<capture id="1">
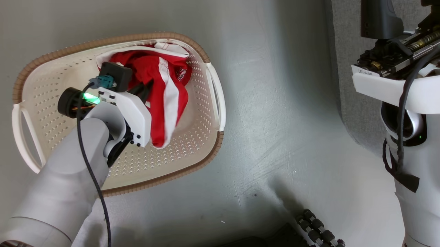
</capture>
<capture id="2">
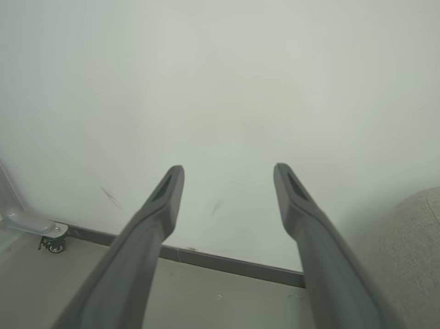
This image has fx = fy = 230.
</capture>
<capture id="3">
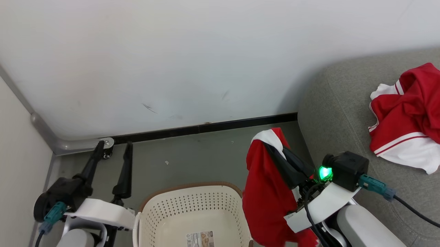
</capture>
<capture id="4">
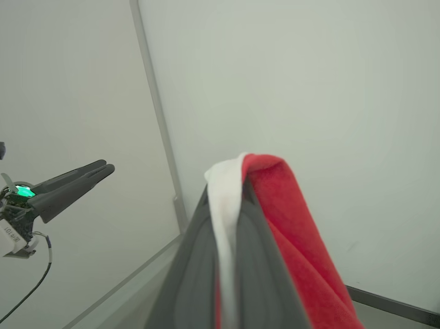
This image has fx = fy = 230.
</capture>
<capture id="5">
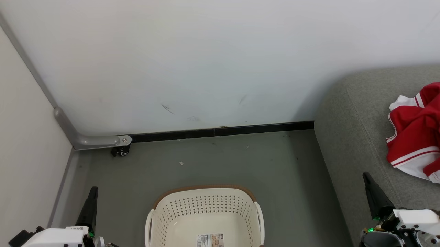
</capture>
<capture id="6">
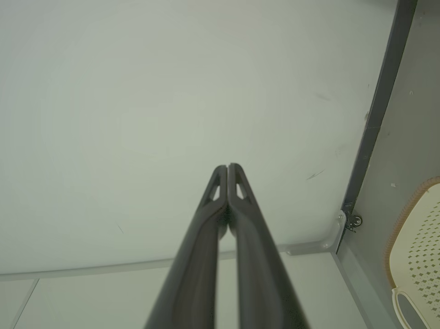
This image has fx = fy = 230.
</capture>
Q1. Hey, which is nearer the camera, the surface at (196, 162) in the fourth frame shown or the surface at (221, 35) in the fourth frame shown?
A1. the surface at (221, 35) in the fourth frame shown

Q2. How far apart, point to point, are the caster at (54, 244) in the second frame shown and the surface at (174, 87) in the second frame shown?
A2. approximately 54.6 cm

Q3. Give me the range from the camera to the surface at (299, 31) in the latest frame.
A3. approximately 47.2 cm

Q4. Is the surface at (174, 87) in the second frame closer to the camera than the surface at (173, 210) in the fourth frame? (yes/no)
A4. yes

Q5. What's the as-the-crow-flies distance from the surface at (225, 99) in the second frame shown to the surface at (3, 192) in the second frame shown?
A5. approximately 65.0 cm

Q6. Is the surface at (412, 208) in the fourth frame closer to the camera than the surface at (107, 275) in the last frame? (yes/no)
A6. yes

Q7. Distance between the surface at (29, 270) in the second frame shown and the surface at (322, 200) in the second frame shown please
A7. approximately 69.5 cm

